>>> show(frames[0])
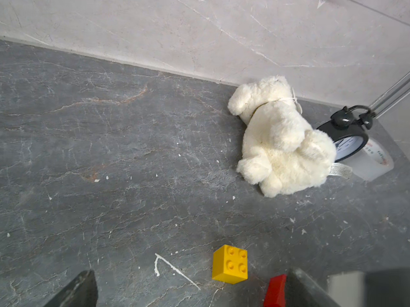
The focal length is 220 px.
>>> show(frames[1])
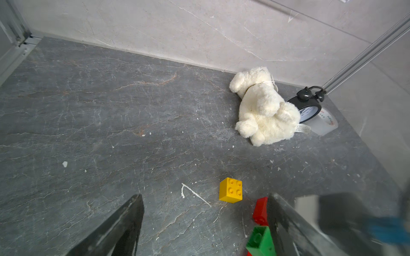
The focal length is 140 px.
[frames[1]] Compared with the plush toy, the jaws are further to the left in the image.
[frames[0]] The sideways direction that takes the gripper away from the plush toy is left.
